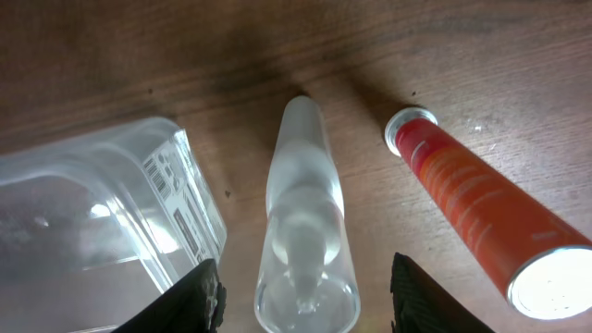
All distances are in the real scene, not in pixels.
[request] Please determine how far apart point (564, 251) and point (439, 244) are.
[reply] ~7.2 inches
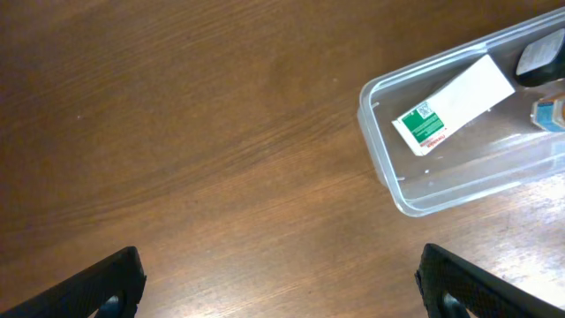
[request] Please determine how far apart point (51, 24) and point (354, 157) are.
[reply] ~17.6 inches
